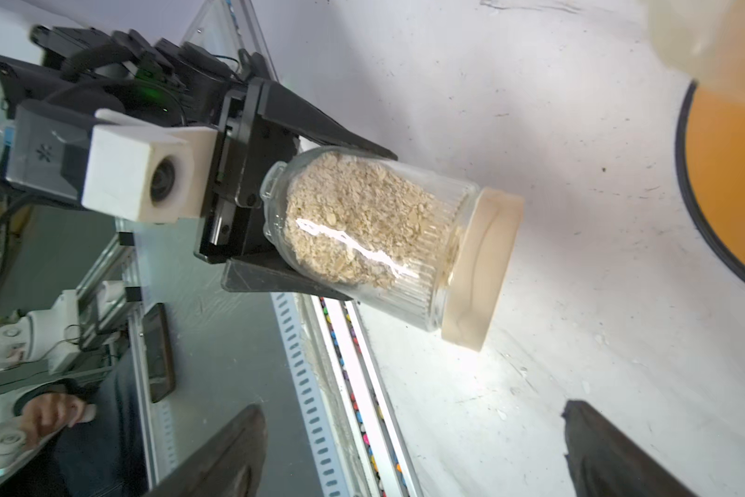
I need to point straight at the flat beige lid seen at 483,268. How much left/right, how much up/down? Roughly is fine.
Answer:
Right: 29 millimeters and up: 21 millimeters.
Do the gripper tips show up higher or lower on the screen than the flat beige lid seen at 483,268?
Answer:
Lower.
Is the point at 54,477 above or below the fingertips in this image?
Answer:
Below.
